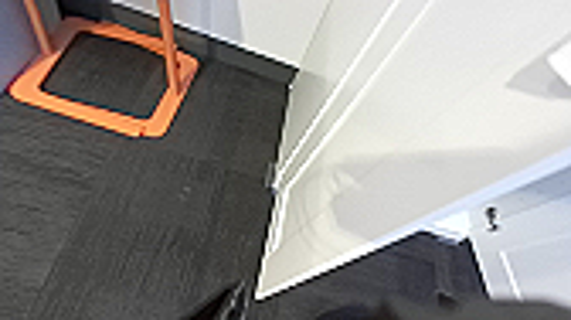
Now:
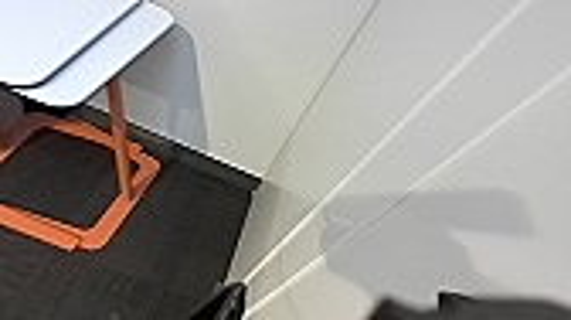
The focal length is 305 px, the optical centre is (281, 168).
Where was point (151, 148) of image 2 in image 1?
[185, 45]
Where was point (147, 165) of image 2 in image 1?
[185, 62]
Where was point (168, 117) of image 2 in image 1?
[200, 8]
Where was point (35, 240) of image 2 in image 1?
[105, 129]
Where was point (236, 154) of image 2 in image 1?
[270, 45]
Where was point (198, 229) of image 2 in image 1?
[245, 118]
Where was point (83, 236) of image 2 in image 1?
[144, 125]
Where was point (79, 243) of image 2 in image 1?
[142, 131]
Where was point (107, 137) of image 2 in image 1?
[144, 38]
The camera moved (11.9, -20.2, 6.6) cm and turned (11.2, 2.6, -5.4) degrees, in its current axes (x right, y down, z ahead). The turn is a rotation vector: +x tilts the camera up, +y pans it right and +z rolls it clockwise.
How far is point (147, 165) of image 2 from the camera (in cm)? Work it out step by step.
In image 1: (185, 62)
Lens distortion: small
With the camera's turn undone = (185, 62) rotated by (-11.2, -2.6, 5.4) degrees = (182, 116)
Parallax in y = 116 - 165 = -49 px
Pixels from centre = 116 - 168 = -52 px
Depth = (focal length · move down - pixels from centre · move ahead) / parallax = (305 · (-20.2) - (-52) · 6.6) / (-49) = (-6161 - (-343.2)) / (-49) = -5817.8 / (-49) = 118.7 cm
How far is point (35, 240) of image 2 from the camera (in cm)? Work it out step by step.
In image 1: (105, 129)
Lens distortion: small
With the camera's turn undone = (105, 129) rotated by (-11.2, -2.6, 5.4) degrees = (90, 171)
Parallax in y = 171 - 240 = -69 px
Pixels from centre = 171 - 168 = 3 px
Depth = (focal length · move down - pixels from centre · move ahead) / parallax = (305 · (-20.2) - 3 · 6.6) / (-69) = (-6161 - 19.8) / (-69) = -6180.8 / (-69) = 89.6 cm
